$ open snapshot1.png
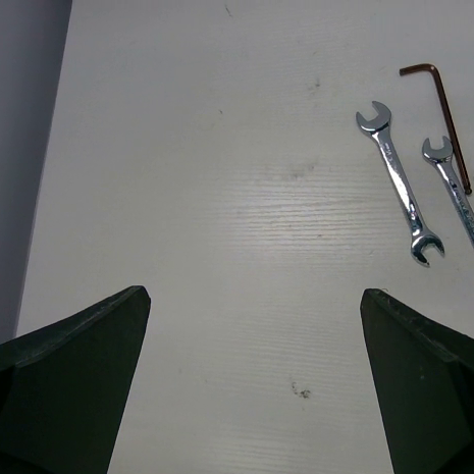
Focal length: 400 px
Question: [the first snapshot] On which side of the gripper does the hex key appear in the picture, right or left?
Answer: Right.

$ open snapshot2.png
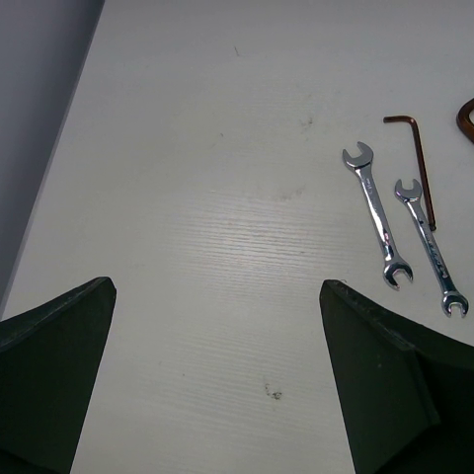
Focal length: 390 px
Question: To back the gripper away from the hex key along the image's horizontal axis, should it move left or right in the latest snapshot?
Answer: Left.

